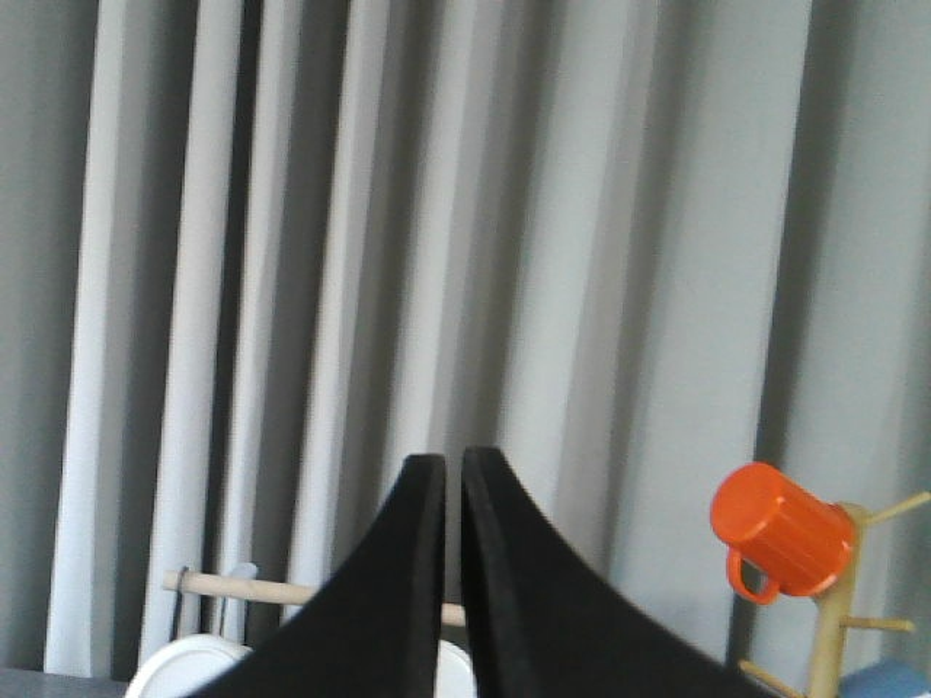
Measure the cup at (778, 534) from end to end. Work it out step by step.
Physical span ≈ 8.6 cm
Opposite edges: (742, 596), (804, 490)
Span in the image = sqrt((804 - 742)^2 + (596 - 490)^2) = 123 px
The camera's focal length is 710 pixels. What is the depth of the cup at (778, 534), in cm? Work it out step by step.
Depth = focal length * physical span / span in the image = 710 * 8.6 / 123 = 49.6 cm
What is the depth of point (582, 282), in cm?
62.7
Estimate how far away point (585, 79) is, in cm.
61.3
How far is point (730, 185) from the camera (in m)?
0.637
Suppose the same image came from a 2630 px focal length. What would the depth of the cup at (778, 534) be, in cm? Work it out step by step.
Depth = focal length * physical span / span in the image = 2630 * 8.6 / 123 = 183.9 cm
